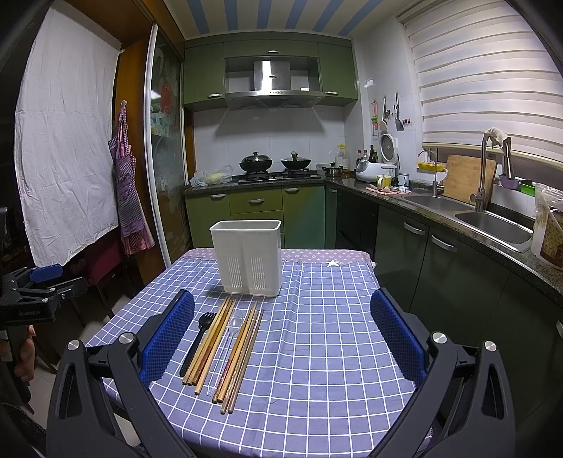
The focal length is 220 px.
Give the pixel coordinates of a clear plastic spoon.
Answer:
(227, 347)

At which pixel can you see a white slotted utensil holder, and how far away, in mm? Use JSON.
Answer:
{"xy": [249, 255], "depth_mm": 440}

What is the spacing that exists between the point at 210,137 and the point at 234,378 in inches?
93.33

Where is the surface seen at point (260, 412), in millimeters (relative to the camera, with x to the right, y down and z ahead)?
(-25, 235, 212)

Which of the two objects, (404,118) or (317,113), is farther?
(317,113)

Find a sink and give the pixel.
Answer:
[493, 222]

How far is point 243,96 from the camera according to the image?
167.7 centimetres

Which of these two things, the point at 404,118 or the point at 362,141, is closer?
the point at 404,118

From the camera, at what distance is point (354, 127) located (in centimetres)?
205.4

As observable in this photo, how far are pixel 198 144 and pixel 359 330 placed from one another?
7.828 feet

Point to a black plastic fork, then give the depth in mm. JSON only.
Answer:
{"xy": [197, 340], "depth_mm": 339}

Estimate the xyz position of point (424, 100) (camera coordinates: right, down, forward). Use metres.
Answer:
(1.110, -1.013, 1.151)

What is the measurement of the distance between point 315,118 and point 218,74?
1.188 metres

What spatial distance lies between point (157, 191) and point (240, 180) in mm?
872

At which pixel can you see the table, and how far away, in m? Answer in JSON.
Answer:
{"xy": [334, 352], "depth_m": 0.306}

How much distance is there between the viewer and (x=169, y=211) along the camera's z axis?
4.925 feet

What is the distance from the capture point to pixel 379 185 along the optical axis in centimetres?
117.8

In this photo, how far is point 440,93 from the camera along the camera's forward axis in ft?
3.157

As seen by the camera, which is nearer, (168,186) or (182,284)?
(182,284)

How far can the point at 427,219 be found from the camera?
0.712 m

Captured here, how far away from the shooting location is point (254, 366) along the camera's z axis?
290 mm

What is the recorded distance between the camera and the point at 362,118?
1874 millimetres
